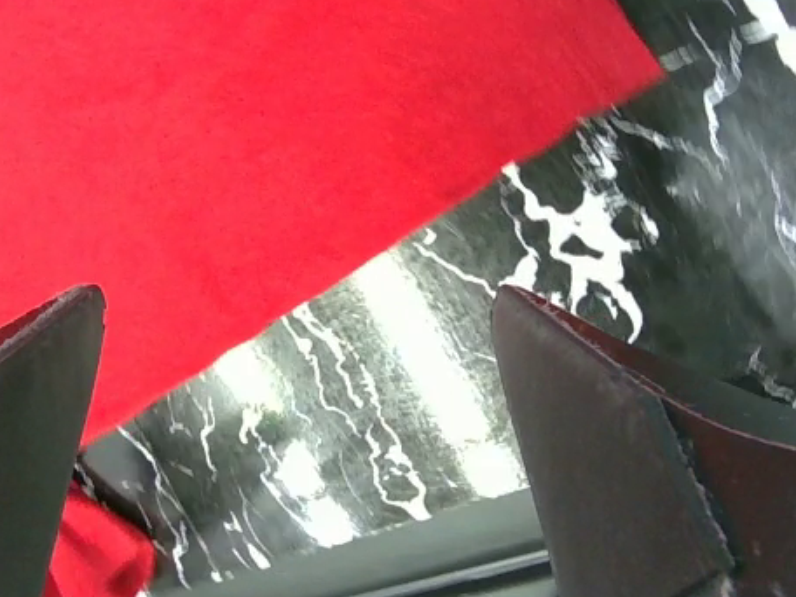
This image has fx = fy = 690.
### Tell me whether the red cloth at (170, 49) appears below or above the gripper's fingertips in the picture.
The red cloth at (170, 49) appears above the gripper's fingertips in the picture.

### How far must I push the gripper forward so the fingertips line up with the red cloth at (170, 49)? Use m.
0.197 metres forward.

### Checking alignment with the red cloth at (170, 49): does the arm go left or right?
Left for the red cloth at (170, 49).

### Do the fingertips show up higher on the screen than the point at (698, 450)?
Yes.

